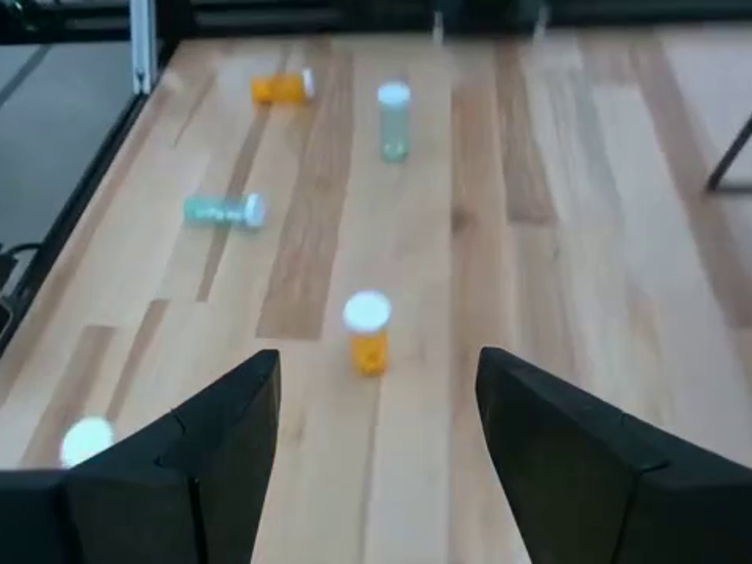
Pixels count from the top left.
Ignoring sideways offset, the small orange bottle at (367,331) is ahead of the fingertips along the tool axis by 15.7 cm.
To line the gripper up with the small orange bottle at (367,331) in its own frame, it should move 0.7 cm right and 6.7 cm down.
